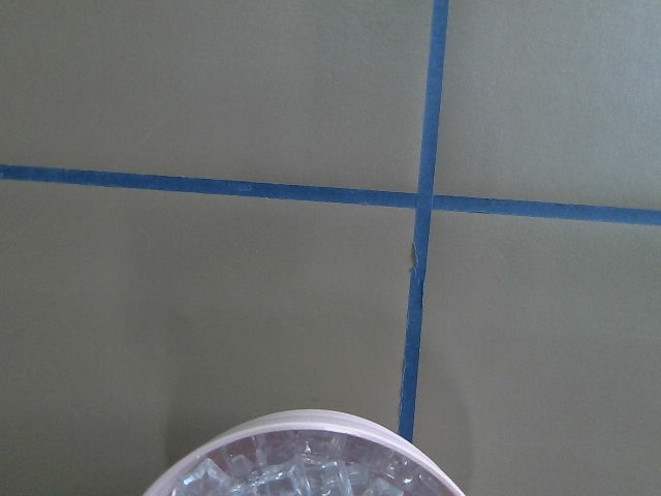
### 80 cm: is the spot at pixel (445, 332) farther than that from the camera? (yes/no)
no

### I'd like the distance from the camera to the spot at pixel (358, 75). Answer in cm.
approximately 32 cm

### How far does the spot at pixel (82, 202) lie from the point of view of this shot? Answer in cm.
approximately 33 cm

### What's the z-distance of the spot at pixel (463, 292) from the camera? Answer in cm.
approximately 32 cm

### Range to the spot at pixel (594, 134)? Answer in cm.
approximately 31 cm

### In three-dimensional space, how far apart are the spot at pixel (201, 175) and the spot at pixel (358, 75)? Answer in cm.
approximately 12 cm

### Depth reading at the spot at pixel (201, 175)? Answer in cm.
approximately 32 cm

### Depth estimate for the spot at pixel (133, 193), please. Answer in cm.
approximately 33 cm

